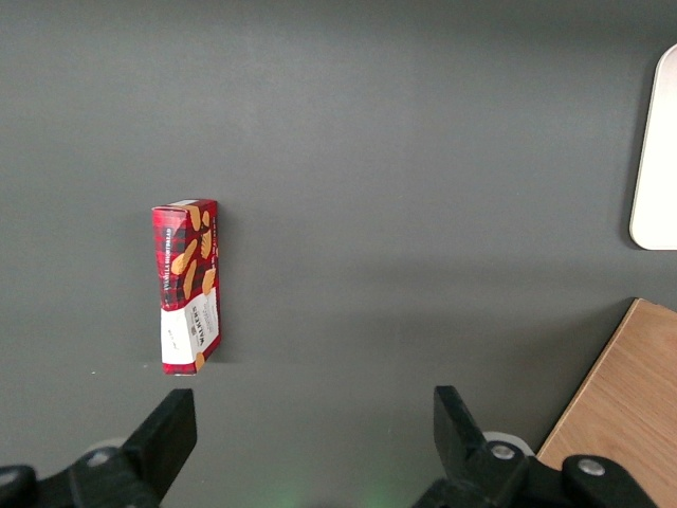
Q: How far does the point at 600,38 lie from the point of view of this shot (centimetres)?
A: 50.0
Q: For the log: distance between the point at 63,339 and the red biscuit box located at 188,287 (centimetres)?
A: 23.7
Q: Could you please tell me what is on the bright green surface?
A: The surface is actually grey.
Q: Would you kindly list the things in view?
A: Red box, pale rounded-corner object, wooden piece, black gripper fingers
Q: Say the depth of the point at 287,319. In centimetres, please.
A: 57.7
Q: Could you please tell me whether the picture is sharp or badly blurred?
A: The picture is reasonably sharp, with only soft shadows on the surface.
